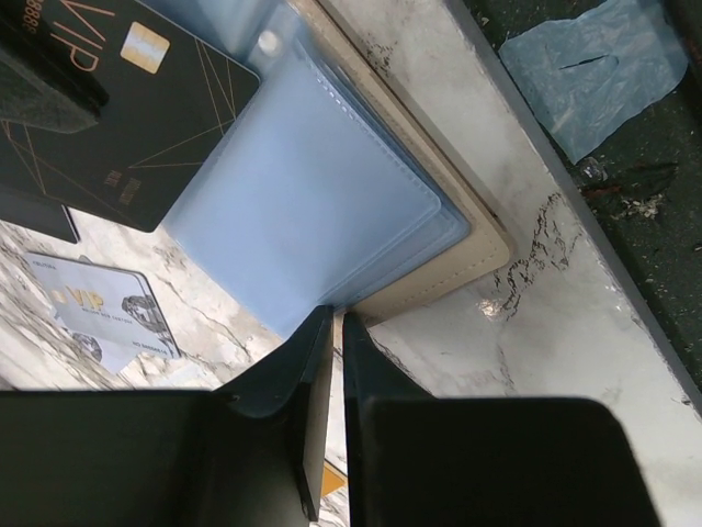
What distance separates the point at (x=93, y=363) from the camera? (in centimeters) Digits only.
=> 27.6
I need to know: is the point at (x=342, y=179) over 7 cm from the camera? Answer yes or no.
=> yes
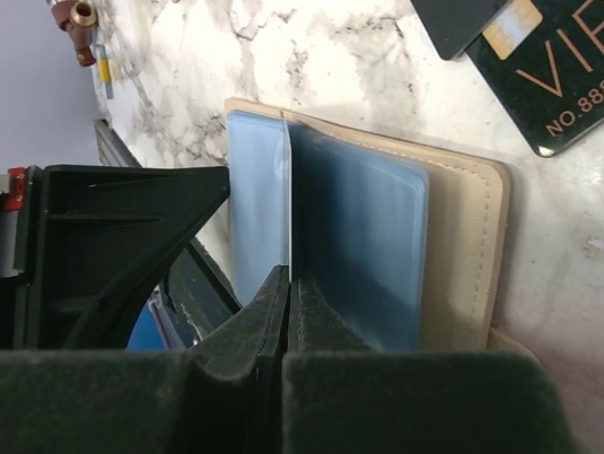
What distance separates the point at (x=213, y=173) from the camera? (in centimeters) Digits only.
=> 21.1
I need to know: is the point at (x=207, y=246) over 40 cm from the camera? Answer yes or no.
=> no
